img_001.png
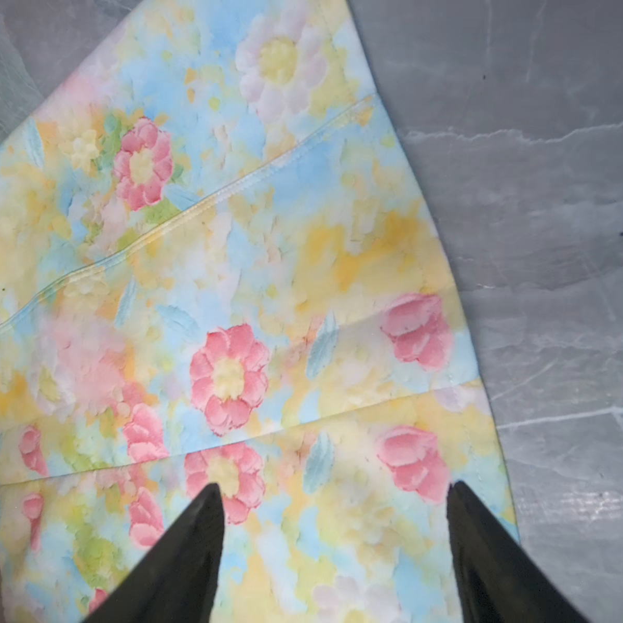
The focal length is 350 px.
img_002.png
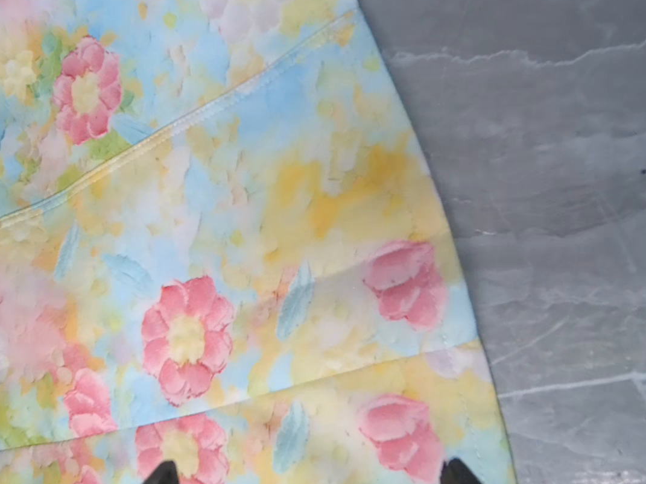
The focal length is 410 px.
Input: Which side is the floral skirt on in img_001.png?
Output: Left.
